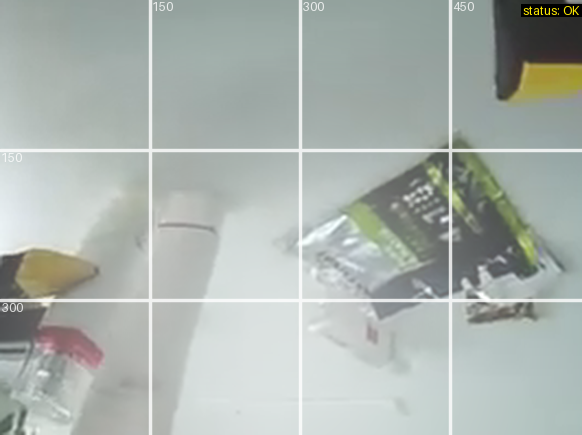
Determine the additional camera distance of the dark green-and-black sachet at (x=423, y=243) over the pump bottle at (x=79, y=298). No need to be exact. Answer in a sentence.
With the pump bottle at (x=79, y=298) set to zero depth, the dark green-and-black sachet at (x=423, y=243) sits at 0.05 metres.
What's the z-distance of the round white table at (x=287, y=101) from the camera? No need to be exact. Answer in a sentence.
The round white table at (x=287, y=101) is at a depth of 0.25 metres.
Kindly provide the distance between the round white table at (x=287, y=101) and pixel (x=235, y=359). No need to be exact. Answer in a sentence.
Measured in 3D, the distance from the round white table at (x=287, y=101) to pixel (x=235, y=359) is 0.33 metres.
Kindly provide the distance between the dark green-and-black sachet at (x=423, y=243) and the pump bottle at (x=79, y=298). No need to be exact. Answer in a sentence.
In the real scene, the dark green-and-black sachet at (x=423, y=243) and the pump bottle at (x=79, y=298) are separated by 0.22 metres, point to point.
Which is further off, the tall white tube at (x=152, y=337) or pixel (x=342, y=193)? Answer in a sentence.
Between the tall white tube at (x=152, y=337) and pixel (x=342, y=193), the greater distance from the camera belongs to pixel (x=342, y=193).
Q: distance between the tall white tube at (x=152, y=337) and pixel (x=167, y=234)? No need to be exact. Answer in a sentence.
The estimated distance from pixel (x=167, y=234) to the tall white tube at (x=152, y=337) is 0.07 metres.
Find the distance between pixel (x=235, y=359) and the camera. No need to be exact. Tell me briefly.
Looking through the camera, pixel (x=235, y=359) is about 0.49 metres away.
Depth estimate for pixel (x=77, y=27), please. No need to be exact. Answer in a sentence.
From the look of it, pixel (x=77, y=27) is 0.23 metres from the camera.
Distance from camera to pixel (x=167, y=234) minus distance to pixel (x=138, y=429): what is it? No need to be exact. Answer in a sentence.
Relative to the camera, pixel (x=167, y=234) is deeper than pixel (x=138, y=429) by 0.08 metres.
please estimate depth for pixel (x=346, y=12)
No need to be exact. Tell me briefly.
The depth of pixel (x=346, y=12) is 0.21 metres.
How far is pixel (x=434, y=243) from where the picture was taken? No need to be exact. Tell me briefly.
Measured from the camera, pixel (x=434, y=243) is 0.30 metres away.
